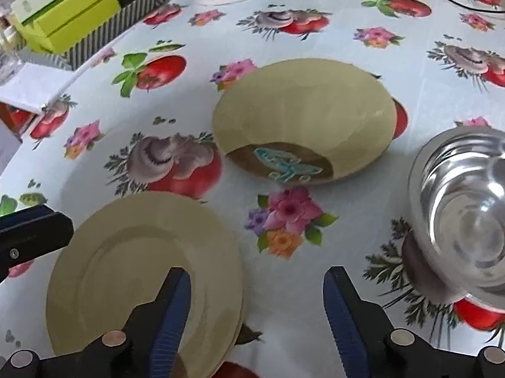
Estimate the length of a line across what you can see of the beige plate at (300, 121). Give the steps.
Real size ≈ 14.7 cm
Edges: (212, 125), (396, 117)
Apparent size = sqrt((396 - 212)^2 + (125 - 117)^2) = 184 px
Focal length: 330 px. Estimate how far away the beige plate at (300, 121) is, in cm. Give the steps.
Depth = focal length * real size / apparent size = 330 * 14.7 / 184 = 26.4 cm
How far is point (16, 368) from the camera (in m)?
0.06
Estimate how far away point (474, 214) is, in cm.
19.3
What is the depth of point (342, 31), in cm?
34.3
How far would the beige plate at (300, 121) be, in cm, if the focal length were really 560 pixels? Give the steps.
Depth = focal length * real size / apparent size = 560 * 14.7 / 184 = 44.7 cm
